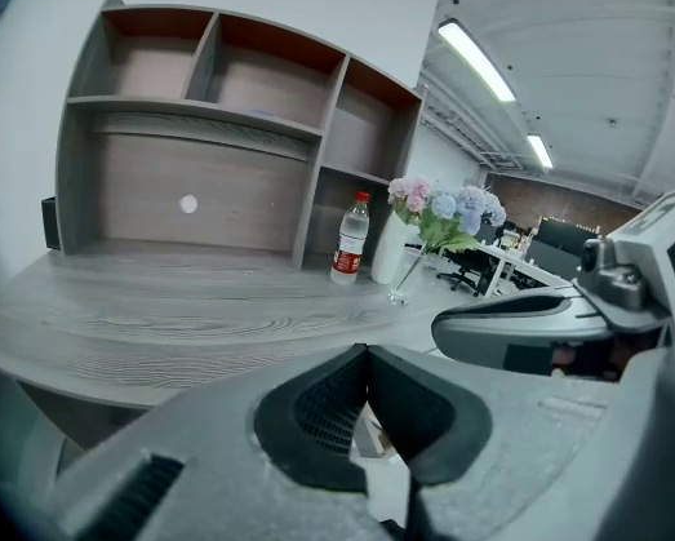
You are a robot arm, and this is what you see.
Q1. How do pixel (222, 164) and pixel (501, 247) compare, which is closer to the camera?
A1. pixel (222, 164)

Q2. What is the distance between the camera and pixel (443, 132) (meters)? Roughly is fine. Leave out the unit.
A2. 3.2

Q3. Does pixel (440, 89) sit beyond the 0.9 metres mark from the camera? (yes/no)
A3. Yes

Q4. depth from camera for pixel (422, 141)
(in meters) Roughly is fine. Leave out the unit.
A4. 3.2

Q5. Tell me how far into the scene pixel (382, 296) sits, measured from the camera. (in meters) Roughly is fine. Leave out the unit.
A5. 0.5

